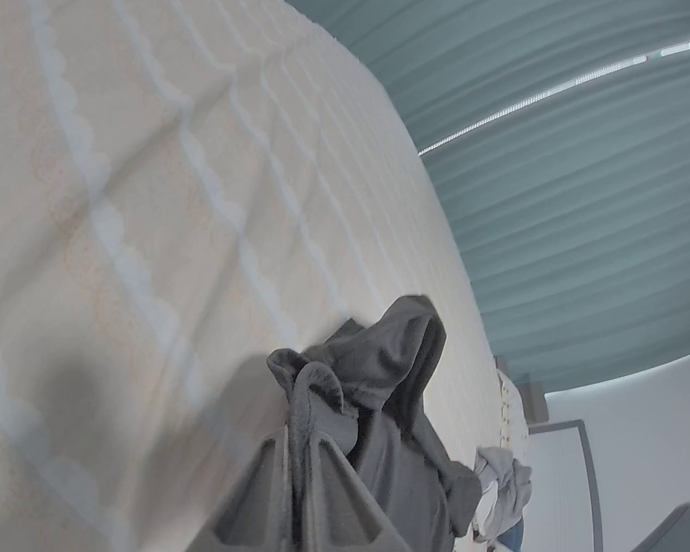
the surface at column 499, row 148 vs the surface at column 38, row 303 nearer camera	the surface at column 38, row 303
distance from the surface at column 384, row 329 to the surface at column 309, row 207	0.144 m
true distance the surface at column 455, row 226 to the surface at column 38, row 303	1.683 m
the surface at column 455, row 226 depth	1.553 m
